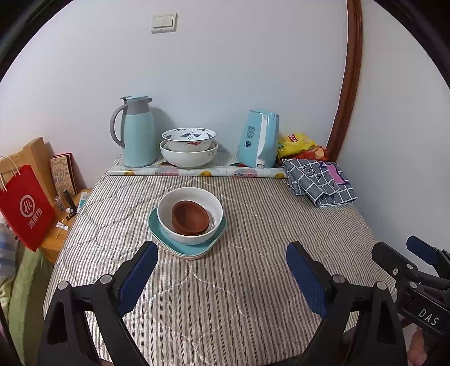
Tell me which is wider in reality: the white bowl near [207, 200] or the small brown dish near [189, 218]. The white bowl
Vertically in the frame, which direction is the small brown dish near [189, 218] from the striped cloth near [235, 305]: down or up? Up
